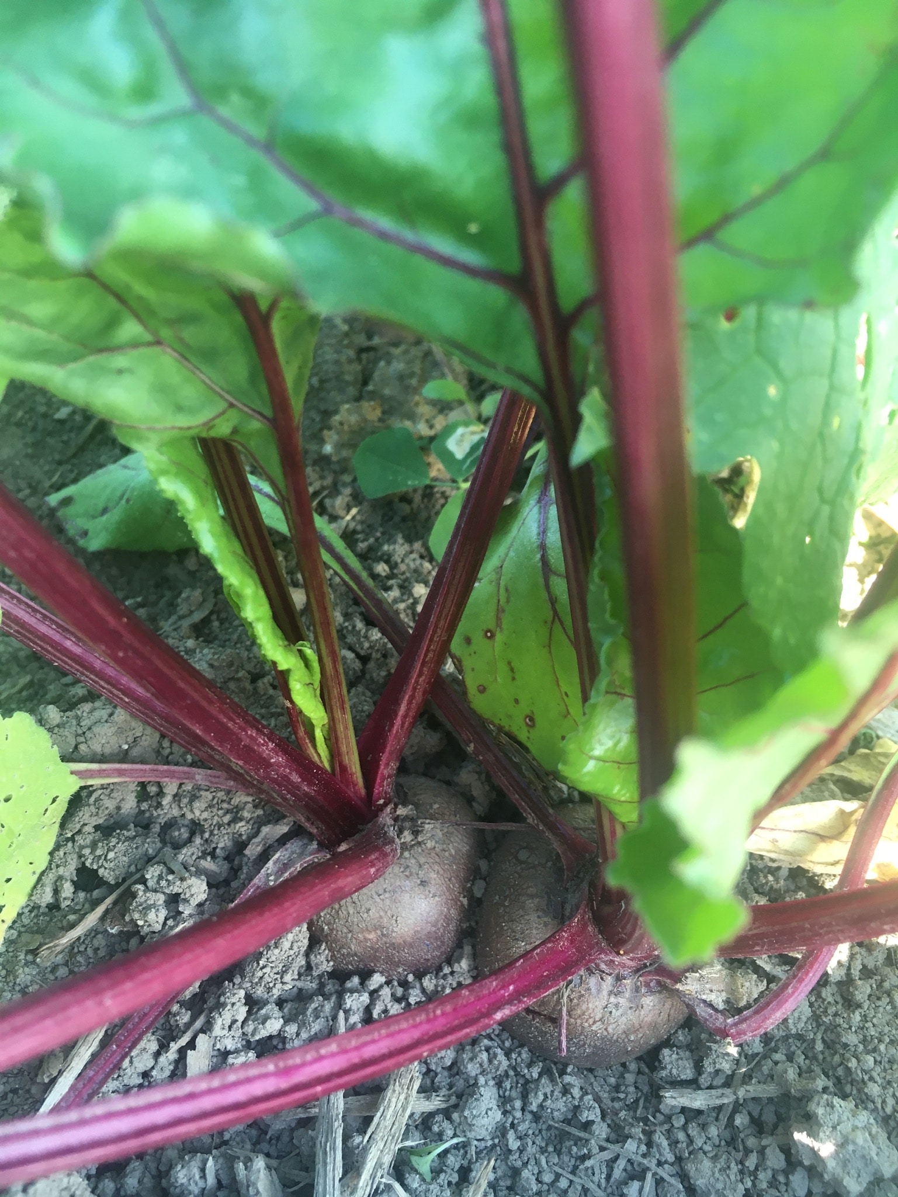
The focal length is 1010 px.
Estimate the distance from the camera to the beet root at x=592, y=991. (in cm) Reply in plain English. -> From the viewpoint of this photo, the beet root at x=592, y=991 is 27.6cm away.
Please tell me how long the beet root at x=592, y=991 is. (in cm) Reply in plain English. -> Measured along its longest side, the beet root at x=592, y=991 is about 6.9cm.
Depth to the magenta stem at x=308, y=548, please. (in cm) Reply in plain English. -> From the look of it, the magenta stem at x=308, y=548 is 24.5cm from the camera.
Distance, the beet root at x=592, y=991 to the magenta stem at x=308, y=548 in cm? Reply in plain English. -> The vector from the beet root at x=592, y=991 to the magenta stem at x=308, y=548 has a length of 14.3cm.
